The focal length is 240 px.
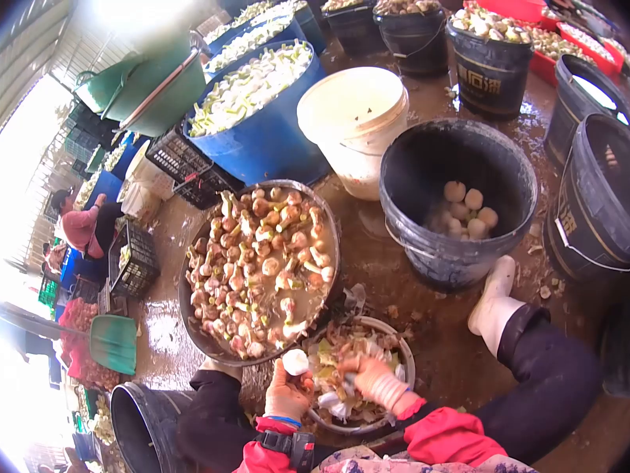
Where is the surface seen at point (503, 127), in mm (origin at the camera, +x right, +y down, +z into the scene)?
(805, -477, 737)

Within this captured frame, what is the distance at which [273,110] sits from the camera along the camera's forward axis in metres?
0.672

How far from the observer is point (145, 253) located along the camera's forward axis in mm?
1278

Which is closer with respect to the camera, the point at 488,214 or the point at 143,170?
the point at 488,214

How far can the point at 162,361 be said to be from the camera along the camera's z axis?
980 millimetres

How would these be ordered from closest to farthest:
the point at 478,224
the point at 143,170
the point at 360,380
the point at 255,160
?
the point at 360,380 → the point at 478,224 → the point at 255,160 → the point at 143,170

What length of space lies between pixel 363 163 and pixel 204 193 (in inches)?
34.47

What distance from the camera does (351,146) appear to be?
1.906ft

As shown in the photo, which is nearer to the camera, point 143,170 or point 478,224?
point 478,224

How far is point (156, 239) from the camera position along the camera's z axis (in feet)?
4.724

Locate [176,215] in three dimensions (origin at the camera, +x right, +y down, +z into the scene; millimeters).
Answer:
(-930, -147, 1453)

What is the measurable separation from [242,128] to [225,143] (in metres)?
0.077

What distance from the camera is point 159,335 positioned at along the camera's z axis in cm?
103.8

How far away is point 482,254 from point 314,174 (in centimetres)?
76.3

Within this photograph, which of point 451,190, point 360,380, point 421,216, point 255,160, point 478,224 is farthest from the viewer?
point 255,160

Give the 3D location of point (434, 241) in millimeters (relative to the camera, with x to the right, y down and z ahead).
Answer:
(187, 7, 350)

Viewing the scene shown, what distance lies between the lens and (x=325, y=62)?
4.966ft

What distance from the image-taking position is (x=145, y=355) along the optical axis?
1.051m

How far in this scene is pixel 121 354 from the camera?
1079 millimetres

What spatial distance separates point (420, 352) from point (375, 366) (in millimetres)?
301

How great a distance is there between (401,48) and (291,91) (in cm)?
78.3

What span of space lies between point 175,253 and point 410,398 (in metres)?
1.361

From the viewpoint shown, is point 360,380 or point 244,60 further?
point 244,60
